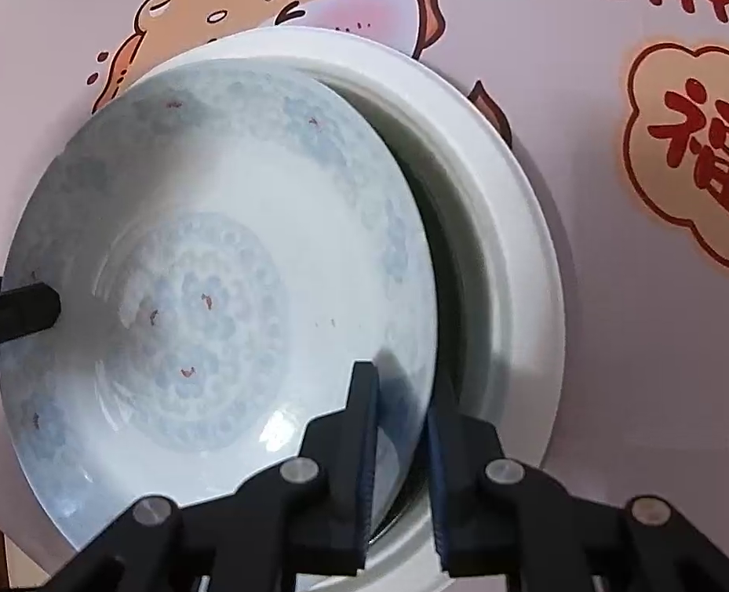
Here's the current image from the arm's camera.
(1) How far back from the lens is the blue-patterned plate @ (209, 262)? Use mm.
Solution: Its depth is about 161 millimeters.
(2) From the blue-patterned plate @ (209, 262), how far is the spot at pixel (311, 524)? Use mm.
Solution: 109 millimeters or so.
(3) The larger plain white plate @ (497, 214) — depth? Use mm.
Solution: Depth: 134 millimeters.
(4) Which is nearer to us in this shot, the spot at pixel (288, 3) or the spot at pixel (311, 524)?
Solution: Going with the spot at pixel (311, 524).
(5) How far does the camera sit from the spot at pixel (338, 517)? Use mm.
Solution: 77 millimeters, roughly.
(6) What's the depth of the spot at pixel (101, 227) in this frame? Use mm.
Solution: Around 170 millimeters.
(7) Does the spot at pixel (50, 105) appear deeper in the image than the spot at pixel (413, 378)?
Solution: Yep.
